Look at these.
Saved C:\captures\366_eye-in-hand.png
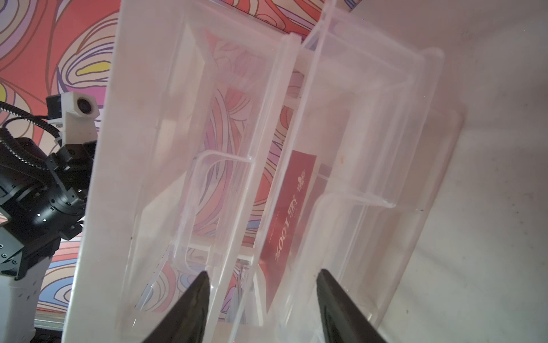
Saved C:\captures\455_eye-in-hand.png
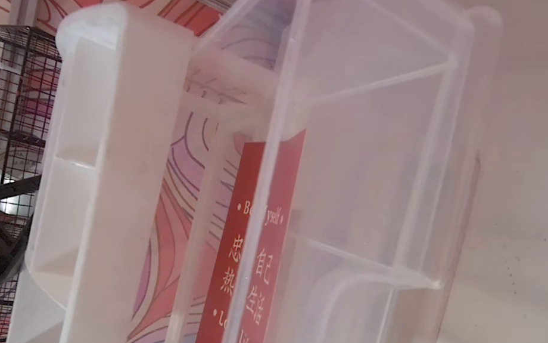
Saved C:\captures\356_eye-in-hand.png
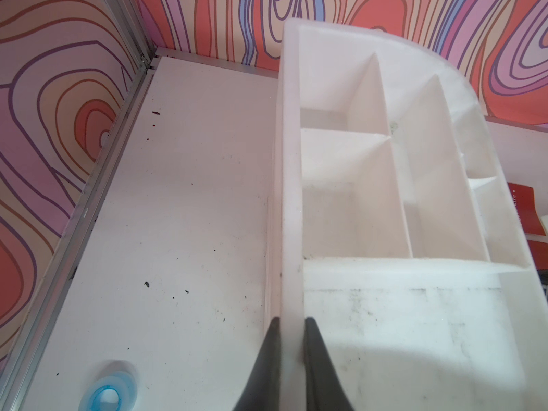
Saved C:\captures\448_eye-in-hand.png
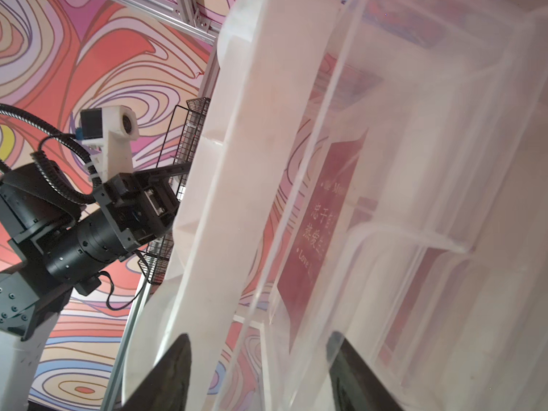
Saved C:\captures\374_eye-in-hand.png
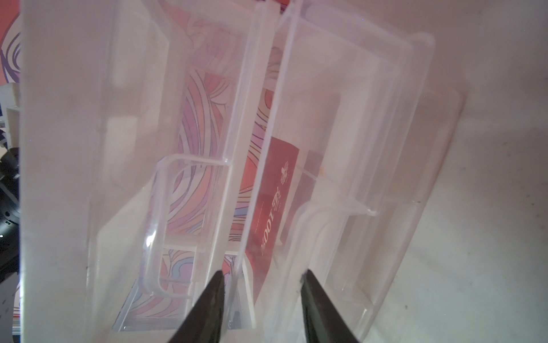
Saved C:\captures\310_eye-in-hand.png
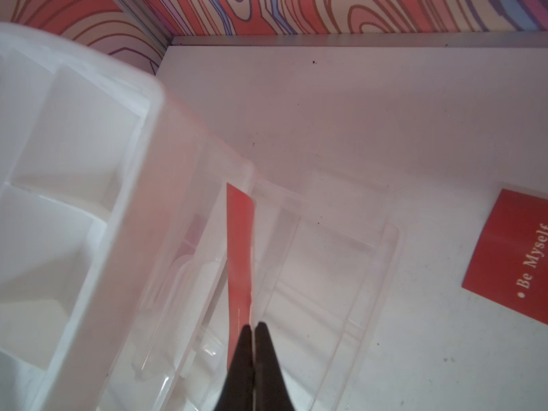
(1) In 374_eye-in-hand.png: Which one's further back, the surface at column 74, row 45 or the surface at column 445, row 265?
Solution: The surface at column 445, row 265 is more distant.
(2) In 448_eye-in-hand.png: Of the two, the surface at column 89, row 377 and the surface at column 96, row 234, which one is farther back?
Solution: That would be the surface at column 89, row 377.
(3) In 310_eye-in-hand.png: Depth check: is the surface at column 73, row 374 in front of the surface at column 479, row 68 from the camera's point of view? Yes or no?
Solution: Yes.
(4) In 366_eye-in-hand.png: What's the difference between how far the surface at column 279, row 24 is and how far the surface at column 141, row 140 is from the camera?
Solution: My estimate is 451 mm.
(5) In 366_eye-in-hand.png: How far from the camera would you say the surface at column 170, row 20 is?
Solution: Close to 112 mm.
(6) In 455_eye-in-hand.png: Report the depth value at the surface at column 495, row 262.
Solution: I'd say 240 mm.
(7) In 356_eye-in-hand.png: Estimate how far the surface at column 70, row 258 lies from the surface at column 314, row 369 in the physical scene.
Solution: 423 mm or so.
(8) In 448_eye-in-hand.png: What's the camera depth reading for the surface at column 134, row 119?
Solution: It's 282 mm away.
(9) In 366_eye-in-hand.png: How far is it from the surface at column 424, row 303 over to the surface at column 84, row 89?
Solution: It comes to 811 mm.
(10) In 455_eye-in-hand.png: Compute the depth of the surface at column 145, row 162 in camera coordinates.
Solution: The surface at column 145, row 162 sits about 197 mm away.
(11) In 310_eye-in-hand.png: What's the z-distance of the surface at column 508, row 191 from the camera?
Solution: Its depth is about 234 mm.
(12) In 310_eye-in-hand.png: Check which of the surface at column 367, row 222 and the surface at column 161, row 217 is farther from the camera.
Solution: It's the surface at column 367, row 222.
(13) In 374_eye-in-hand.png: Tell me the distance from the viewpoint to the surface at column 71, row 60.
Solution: About 71 mm from the camera.
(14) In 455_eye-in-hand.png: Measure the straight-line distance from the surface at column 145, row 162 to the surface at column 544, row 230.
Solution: Estimated: 218 mm.
